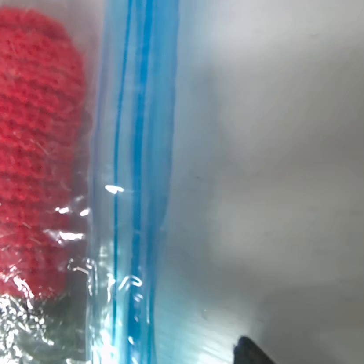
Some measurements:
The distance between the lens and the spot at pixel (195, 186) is 4.6 in.
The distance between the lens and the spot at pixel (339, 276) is 4.1 in.
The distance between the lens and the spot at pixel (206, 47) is 4.5 in.
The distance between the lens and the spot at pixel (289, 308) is 4.3 in.
